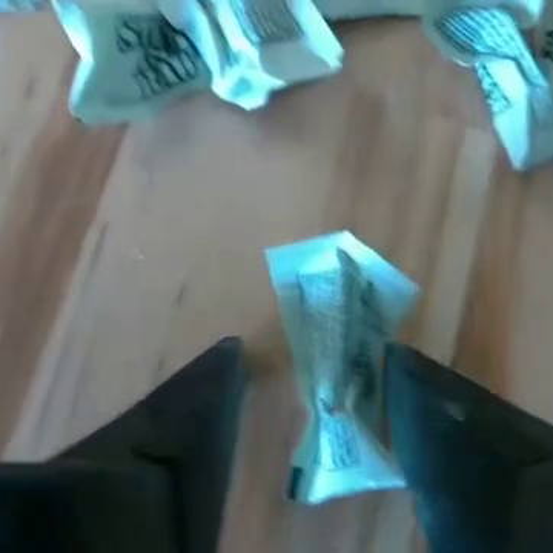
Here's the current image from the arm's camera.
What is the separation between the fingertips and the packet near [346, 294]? About 1.8 centimetres from the packet near [346, 294].
